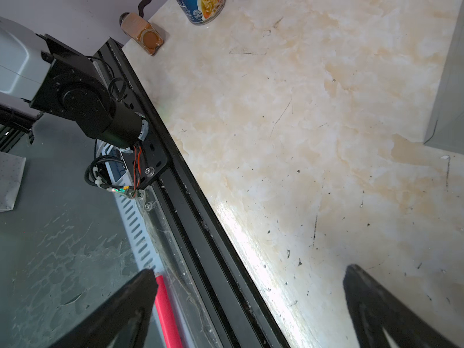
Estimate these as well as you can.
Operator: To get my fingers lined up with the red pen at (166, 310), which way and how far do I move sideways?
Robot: Close to 3.8 inches left.
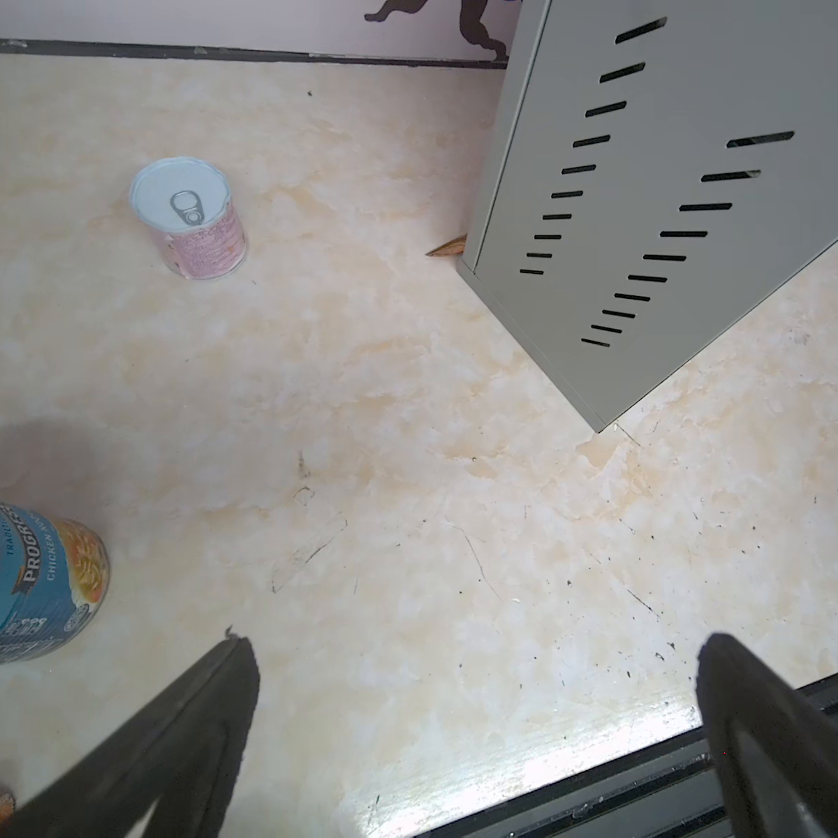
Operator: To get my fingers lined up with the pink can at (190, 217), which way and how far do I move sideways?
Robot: Close to 8.8 inches left.
